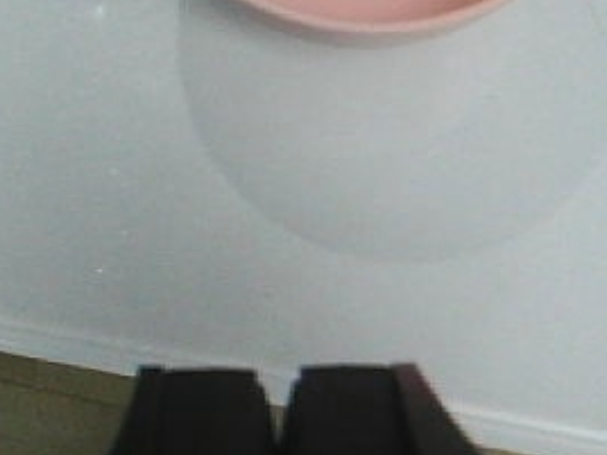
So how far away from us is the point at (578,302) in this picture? ~31.5 cm
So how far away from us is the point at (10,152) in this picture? ~32.1 cm
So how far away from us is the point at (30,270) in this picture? ~31.3 cm
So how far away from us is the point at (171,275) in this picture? ~31.4 cm
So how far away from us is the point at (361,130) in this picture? ~32.5 cm
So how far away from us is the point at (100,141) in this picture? ~32.2 cm
